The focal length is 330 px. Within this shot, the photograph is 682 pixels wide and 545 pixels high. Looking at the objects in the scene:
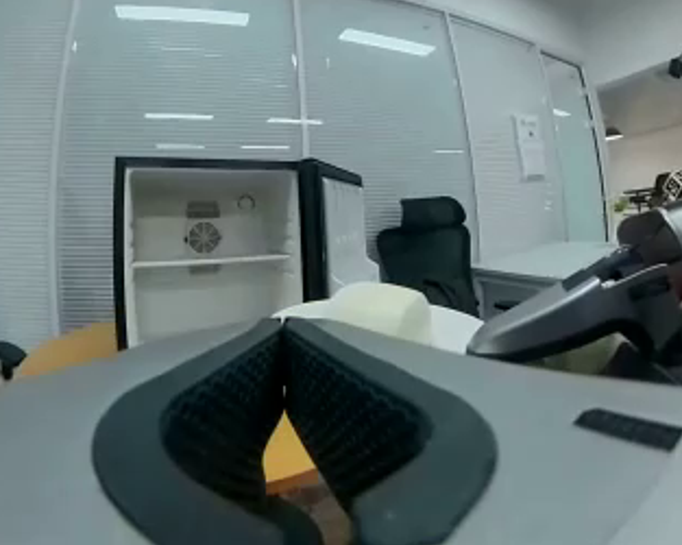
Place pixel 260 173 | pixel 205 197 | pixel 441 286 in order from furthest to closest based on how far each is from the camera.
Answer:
pixel 441 286
pixel 205 197
pixel 260 173

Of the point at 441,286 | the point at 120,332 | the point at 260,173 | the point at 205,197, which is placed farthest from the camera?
the point at 441,286

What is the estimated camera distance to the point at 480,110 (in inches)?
73.09

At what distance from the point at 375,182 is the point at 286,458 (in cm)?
129.5

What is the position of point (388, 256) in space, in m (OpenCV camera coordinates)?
(0.214, -0.069, 1.508)

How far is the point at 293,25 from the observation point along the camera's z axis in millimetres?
1259

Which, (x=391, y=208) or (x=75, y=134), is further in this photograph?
(x=391, y=208)

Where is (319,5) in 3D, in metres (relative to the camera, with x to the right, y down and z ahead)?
(-0.067, -1.342, 1.305)

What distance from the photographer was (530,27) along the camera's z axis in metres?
2.155

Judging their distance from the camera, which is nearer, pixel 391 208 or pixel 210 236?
pixel 210 236

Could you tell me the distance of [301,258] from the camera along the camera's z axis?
722 mm

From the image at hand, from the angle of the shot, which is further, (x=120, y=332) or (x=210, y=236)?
(x=210, y=236)

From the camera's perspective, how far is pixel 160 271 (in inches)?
29.63

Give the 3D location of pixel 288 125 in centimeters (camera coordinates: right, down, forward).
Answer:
(-21.9, -63.2, 131.2)

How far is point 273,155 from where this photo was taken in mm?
1299

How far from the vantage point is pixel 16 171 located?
849 millimetres

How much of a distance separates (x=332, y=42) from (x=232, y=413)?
172.3 cm

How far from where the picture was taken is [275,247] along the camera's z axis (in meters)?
0.826

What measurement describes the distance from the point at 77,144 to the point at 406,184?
150.9 centimetres

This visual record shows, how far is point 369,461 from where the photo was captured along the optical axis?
8.7 centimetres

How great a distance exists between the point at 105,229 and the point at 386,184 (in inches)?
49.70

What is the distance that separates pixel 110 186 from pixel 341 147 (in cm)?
101.5

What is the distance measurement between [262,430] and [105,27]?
5.249 feet
